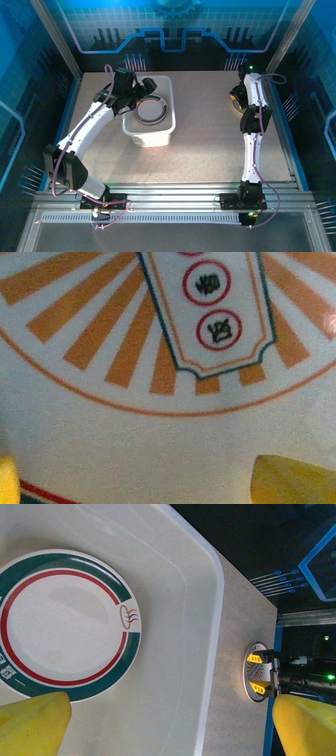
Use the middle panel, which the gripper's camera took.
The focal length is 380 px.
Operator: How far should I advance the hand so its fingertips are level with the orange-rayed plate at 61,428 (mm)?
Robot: 10 millimetres.
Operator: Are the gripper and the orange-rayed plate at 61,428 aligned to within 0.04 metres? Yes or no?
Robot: Yes.
